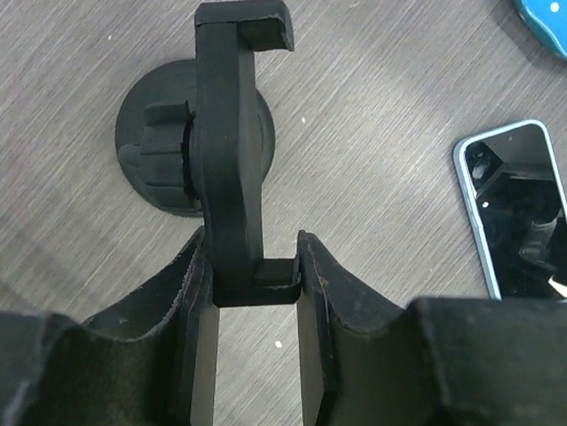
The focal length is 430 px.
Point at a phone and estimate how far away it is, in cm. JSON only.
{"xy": [506, 164], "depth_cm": 33.4}
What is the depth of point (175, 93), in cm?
30.0
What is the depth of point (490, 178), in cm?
33.4
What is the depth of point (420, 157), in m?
0.337
